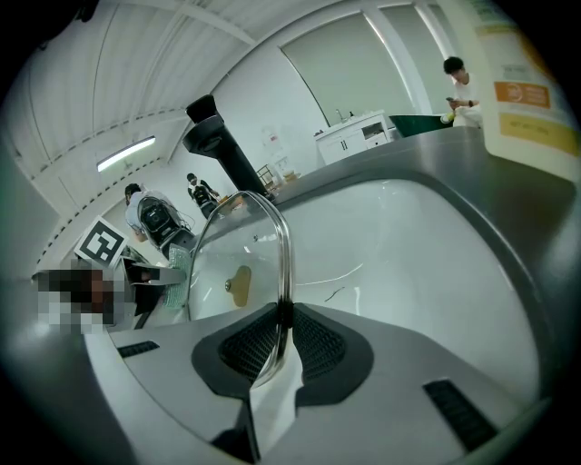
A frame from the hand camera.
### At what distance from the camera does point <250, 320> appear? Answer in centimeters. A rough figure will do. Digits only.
8

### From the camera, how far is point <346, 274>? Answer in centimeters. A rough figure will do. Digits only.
18

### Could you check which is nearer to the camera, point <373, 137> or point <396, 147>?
point <396, 147>

